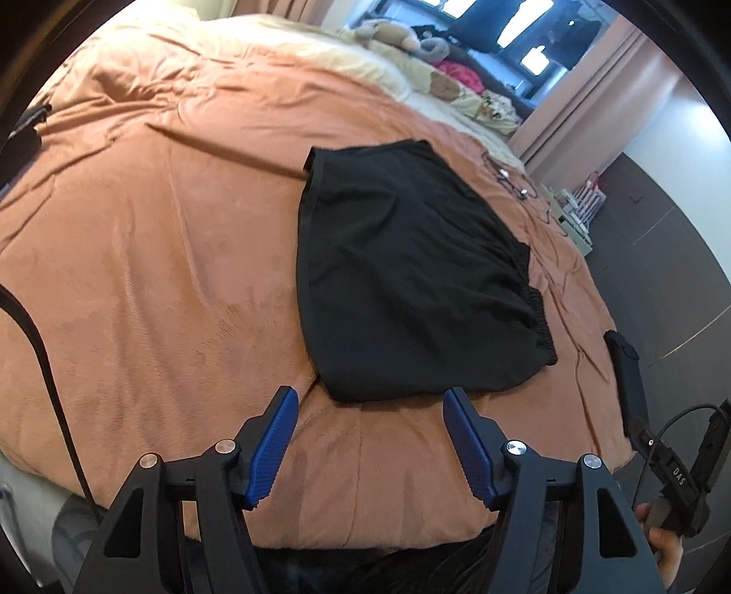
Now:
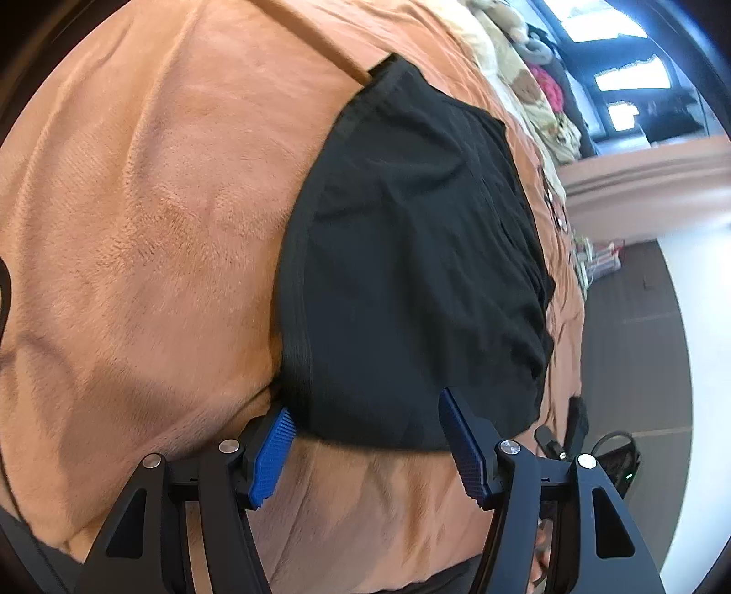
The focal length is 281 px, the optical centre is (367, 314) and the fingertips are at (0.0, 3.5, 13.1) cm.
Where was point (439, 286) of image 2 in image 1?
[404, 291]
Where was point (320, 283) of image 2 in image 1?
[324, 317]
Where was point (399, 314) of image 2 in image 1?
[381, 318]
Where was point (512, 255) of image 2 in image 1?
[467, 244]
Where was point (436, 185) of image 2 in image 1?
[380, 228]
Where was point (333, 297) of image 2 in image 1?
[334, 322]
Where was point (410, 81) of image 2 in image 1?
[331, 166]
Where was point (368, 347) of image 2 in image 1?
[366, 342]
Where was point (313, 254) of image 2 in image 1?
[317, 304]
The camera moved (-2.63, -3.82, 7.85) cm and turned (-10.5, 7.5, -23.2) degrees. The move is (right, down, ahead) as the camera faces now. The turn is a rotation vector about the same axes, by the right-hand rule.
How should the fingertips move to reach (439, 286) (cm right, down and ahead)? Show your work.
In image 1: (404, 291)
Lens distortion: small
Corrected for the turn = (404, 291) rotated by (10.5, -7.5, 23.2) degrees = (385, 249)
Shift in x = 385 - 439 = -54 px
Pixels from centre = 385 - 367 = 18 px
Depth = (focal length * move right - pixels from centre * move ahead) / shift = (281 * (-2.63) - 18 * 7.85) / (-54) = (-739.03 - 141.3) / (-54) = -880.33 / (-54) = 16.3 cm
Right of the camera = (x - centre x) * depth / focal length = (439 - 367) * 16.3 / 281 = 4.2 cm
Down from the camera = (y - centre y) * depth / focal length = (286 - 314) * 16.3 / 281 = -1.6 cm
Offset = (right, down, depth) - fingertips = (4.2, -1.6, 16.3) - (0.0, 3.5, 13.1) = (4.2, -5.1, 3.2) cm
Between the fingers? no
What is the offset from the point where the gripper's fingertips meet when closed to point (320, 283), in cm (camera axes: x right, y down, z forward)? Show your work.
In image 1: (324, 317)
Lens distortion: small
Corrected for the turn = (324, 317) rotated by (10.5, -7.5, 23.2) degrees = (298, 240)
Shift in y = 240 - 283 = -43 px
Pixels from centre = 240 - 314 = -74 px
Depth = (focal length * move down - pixels from centre * move ahead) / shift = (281 * (-3.82) - (-74) * 7.85) / (-43) = (-1073.42 - (-580.9)) / (-43) = -492.52 / (-43) = 11.5 cm
Right of the camera = (x - centre x) * depth / focal length = (320 - 367) * 11.5 / 281 = -1.9 cm
Down from the camera = (y - centre y) * depth / focal length = (283 - 314) * 11.5 / 281 = -1.3 cm
Offset = (right, down, depth) - fingertips = (-1.9, -1.3, 11.5) - (0.0, 3.5, 13.1) = (-1.9, -4.8, -1.6) cm
Between the fingers? no
